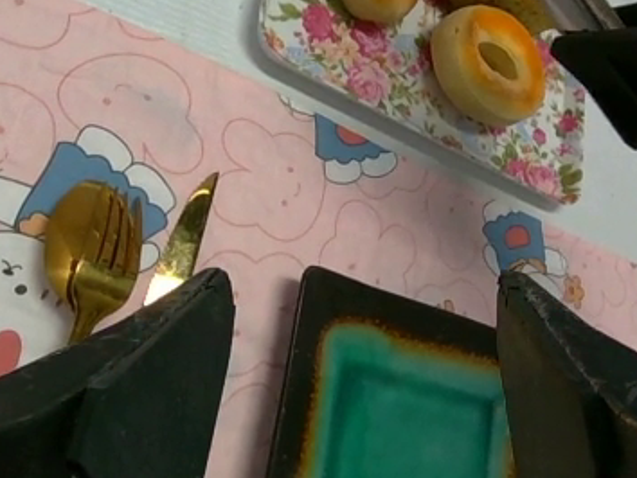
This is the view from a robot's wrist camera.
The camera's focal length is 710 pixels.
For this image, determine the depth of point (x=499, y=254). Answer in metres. Point (x=499, y=254) appears at a camera distance of 0.496 m.
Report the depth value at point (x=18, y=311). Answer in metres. The distance between the lens and point (x=18, y=311) is 0.320 m.
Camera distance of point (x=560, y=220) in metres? Point (x=560, y=220) has a depth from the camera of 0.546 m.
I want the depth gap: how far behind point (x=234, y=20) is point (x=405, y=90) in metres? The distance from the camera to point (x=405, y=90) minus the distance to point (x=234, y=20) comes out to 0.063 m.
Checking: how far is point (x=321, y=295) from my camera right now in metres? In camera coordinates, point (x=321, y=295) has a depth of 0.380 m.
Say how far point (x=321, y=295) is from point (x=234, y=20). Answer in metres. The direct distance between point (x=321, y=295) and point (x=234, y=20) works out to 0.167 m.
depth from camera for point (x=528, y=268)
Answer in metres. The range from the camera to point (x=528, y=268) is 0.508 m.
